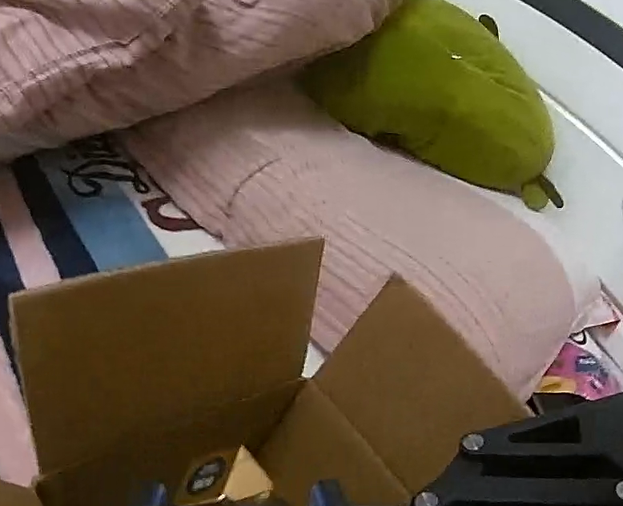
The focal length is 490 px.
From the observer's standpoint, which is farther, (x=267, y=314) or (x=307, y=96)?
(x=307, y=96)

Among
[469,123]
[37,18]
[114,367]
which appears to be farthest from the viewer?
[469,123]

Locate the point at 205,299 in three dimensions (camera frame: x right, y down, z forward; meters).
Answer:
(-0.037, 0.016, 0.171)

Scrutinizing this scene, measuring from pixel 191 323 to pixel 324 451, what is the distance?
0.336 ft

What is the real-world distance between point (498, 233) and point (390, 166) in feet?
0.473

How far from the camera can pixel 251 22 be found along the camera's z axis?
0.440 meters

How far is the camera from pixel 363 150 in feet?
1.889

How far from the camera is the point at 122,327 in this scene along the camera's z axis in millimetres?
147

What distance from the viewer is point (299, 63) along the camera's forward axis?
545 millimetres

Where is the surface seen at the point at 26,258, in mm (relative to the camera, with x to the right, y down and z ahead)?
(-229, -5, 353)

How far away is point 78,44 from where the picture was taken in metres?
0.337

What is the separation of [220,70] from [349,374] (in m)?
0.349

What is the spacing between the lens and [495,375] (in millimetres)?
179

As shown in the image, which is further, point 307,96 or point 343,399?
point 307,96

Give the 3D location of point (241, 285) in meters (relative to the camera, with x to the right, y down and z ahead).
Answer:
(-0.026, 0.012, 0.182)

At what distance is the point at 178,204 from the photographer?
0.473m

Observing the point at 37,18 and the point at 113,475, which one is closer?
the point at 113,475

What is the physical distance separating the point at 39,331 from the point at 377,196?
1.283ft

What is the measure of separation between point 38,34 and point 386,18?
15.69 inches

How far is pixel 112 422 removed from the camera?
154 mm

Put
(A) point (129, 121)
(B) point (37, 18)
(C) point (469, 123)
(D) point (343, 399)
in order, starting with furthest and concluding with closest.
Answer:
(C) point (469, 123) > (A) point (129, 121) > (B) point (37, 18) > (D) point (343, 399)

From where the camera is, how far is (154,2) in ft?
1.107

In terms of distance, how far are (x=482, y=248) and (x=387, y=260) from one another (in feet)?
0.363
